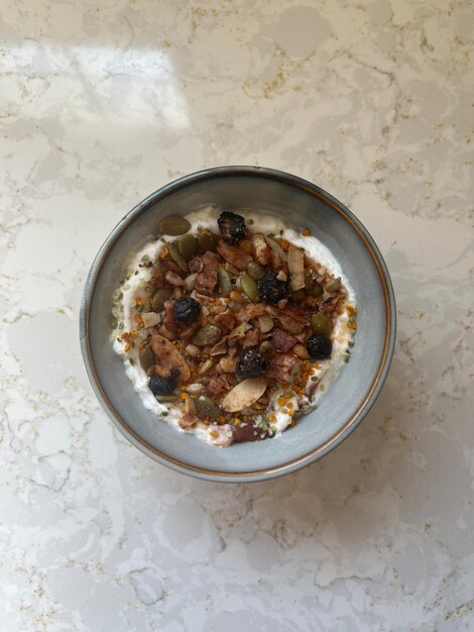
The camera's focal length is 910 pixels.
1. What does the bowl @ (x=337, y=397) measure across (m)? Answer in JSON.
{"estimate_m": 0.140}
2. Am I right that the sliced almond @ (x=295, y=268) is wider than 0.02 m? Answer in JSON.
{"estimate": false}
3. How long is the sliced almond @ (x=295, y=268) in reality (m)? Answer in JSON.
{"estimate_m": 0.020}
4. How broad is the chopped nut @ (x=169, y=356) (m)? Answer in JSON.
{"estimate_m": 0.011}
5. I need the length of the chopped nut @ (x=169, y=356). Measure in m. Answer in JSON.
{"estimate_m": 0.026}
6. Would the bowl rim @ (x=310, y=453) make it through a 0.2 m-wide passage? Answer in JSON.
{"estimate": true}
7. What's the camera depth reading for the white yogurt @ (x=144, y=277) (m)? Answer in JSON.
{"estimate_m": 0.416}
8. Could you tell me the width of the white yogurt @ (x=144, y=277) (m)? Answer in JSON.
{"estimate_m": 0.107}
